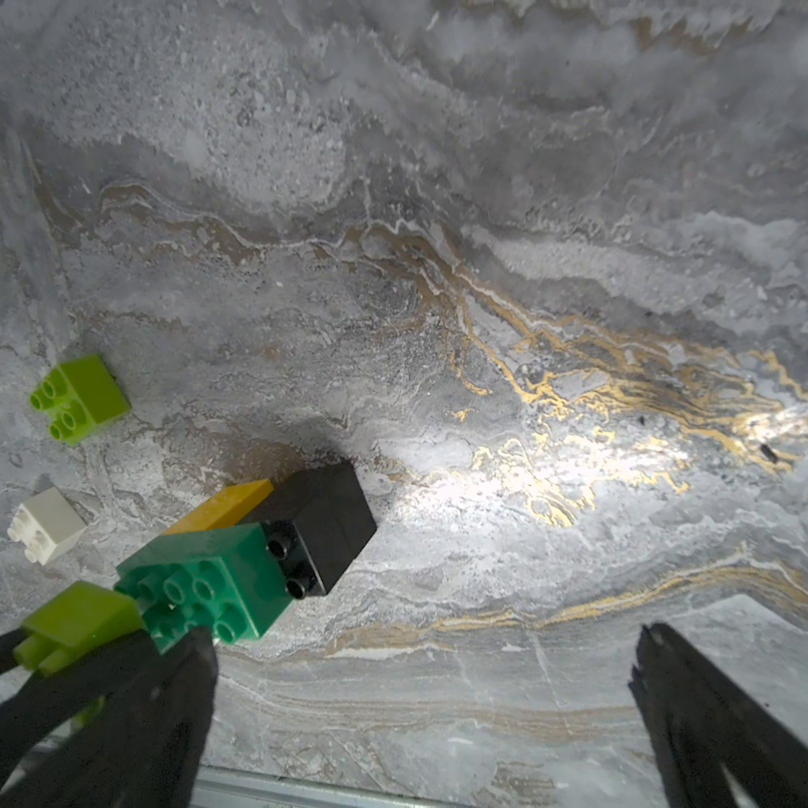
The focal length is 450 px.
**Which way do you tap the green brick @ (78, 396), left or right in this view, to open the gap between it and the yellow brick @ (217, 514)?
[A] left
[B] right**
[A] left

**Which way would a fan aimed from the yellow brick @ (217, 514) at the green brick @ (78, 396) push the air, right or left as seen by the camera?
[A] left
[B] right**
[A] left

